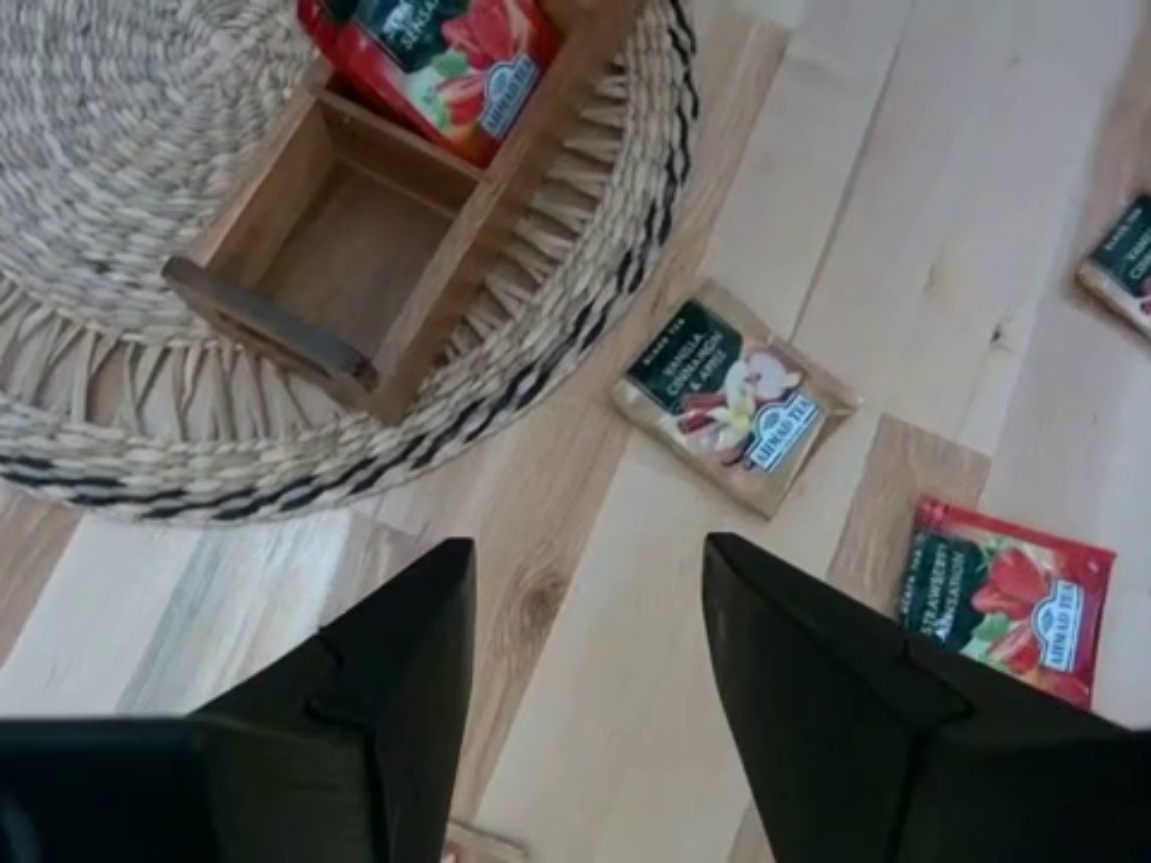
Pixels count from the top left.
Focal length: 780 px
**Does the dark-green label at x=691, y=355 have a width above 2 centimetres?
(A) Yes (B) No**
A

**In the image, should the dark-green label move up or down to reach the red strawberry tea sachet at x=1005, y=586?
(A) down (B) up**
A

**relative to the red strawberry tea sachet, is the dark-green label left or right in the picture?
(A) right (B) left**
B

